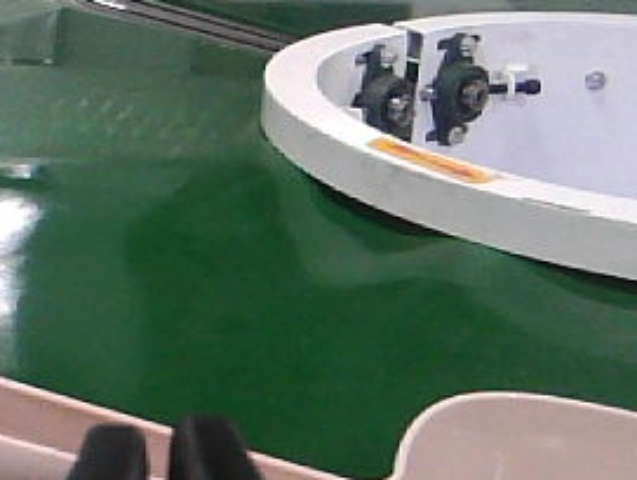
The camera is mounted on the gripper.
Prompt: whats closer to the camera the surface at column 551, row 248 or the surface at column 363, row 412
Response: the surface at column 363, row 412

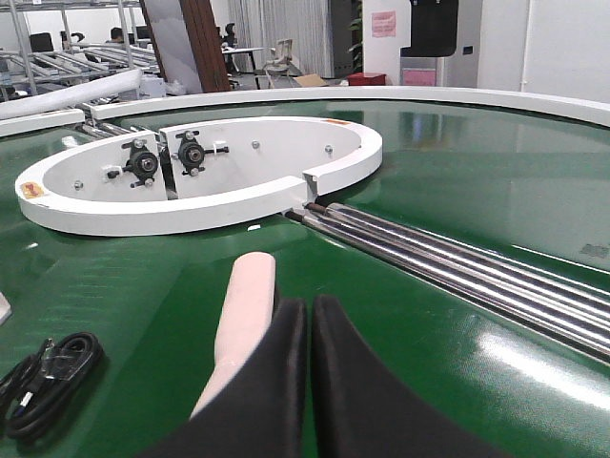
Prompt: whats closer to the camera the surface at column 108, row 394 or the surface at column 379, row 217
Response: the surface at column 108, row 394

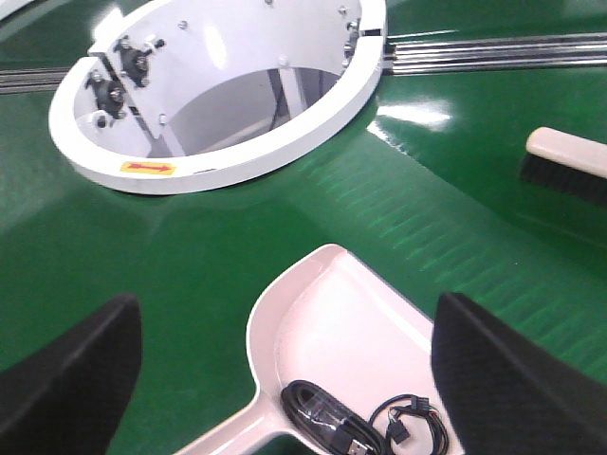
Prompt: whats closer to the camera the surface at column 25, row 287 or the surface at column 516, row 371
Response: the surface at column 516, row 371

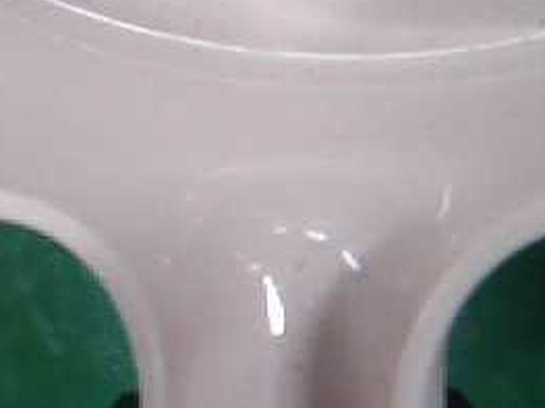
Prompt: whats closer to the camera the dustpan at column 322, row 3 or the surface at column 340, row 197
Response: the surface at column 340, row 197

